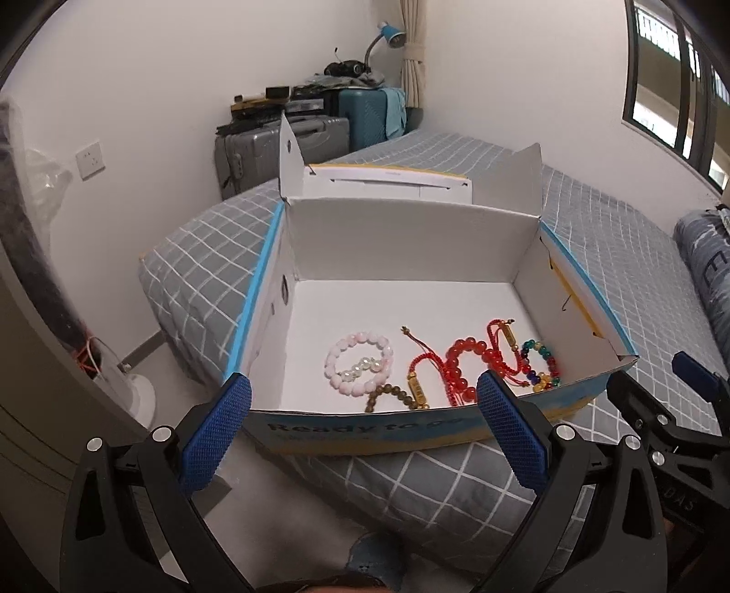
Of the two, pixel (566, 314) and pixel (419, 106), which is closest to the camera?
pixel (566, 314)
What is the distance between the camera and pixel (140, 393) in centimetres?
71.1 centimeters
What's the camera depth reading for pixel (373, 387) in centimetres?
26.1 centimeters
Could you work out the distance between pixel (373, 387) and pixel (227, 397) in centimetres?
19.0 centimeters
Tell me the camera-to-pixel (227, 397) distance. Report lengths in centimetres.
8.8 centimeters
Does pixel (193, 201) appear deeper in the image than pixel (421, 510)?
yes
